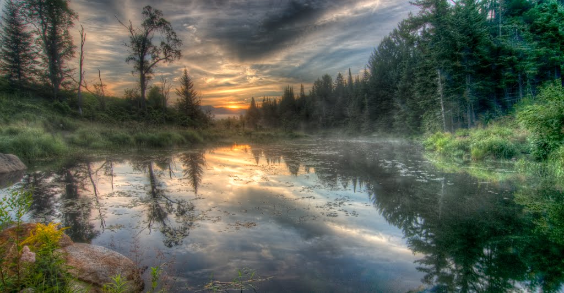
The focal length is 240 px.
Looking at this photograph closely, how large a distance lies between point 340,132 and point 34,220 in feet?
177

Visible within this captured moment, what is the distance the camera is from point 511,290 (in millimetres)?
3154

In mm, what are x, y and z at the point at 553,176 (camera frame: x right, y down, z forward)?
(9923, 1098, 8836)

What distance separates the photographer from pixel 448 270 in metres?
3.64

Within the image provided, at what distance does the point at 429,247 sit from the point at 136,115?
29988 millimetres

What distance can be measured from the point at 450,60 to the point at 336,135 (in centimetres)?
2863

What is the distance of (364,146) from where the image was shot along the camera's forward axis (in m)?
24.3

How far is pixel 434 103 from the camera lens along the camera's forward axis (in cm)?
2762

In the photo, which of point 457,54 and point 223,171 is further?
point 457,54

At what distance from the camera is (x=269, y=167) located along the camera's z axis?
12.0 metres

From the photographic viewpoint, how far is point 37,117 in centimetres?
1673

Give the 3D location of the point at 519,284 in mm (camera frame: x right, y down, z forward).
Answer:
(3217, 1868, 3270)

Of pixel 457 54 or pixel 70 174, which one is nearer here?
pixel 70 174

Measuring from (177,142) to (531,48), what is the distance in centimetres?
3413

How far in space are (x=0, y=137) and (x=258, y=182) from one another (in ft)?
40.8

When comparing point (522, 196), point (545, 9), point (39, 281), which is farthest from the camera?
point (545, 9)

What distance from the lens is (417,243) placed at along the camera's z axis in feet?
14.8

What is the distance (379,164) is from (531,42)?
24313 millimetres

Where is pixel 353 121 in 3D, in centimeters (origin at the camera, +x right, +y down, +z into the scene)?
(1550, -529, 5209)

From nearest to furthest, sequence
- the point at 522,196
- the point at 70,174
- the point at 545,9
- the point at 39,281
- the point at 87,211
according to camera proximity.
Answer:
1. the point at 39,281
2. the point at 87,211
3. the point at 522,196
4. the point at 70,174
5. the point at 545,9

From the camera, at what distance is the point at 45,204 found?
5.99 metres

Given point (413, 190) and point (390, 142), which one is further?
point (390, 142)

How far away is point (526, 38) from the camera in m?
23.8
